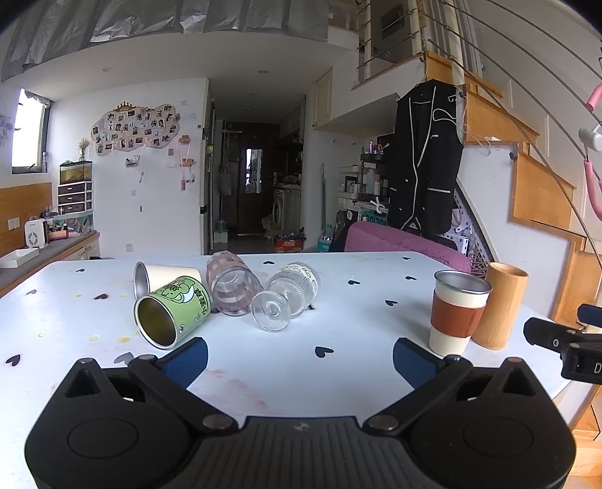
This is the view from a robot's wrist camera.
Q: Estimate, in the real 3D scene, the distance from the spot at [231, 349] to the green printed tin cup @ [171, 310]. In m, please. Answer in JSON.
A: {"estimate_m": 0.09}
